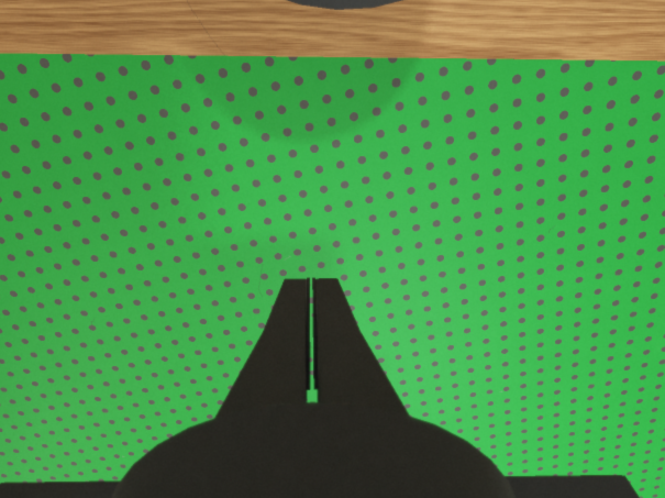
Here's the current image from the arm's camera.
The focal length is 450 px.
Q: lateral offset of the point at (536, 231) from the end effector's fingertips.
11 cm right.
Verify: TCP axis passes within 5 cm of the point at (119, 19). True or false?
false
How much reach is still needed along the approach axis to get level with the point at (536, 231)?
Approximately 10 cm.
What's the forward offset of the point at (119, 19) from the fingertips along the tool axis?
About 10 cm along the axis.
